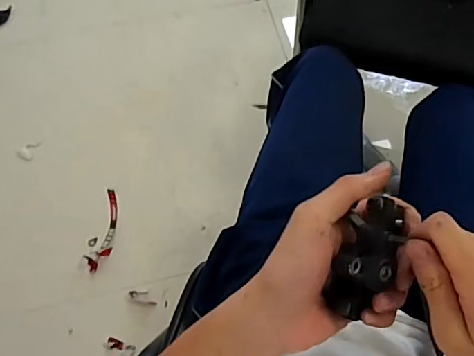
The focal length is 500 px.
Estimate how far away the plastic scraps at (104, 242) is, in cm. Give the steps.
Endpoints: (116, 193), (88, 271)
Actual span: about 18.8 cm
Apparent span = sqrt((116 - 88)^2 + (271 - 193)^2) = 83 px
Depth = focal length * actual span / apparent span = 500 * 18.8 / 83 = 113.3 cm
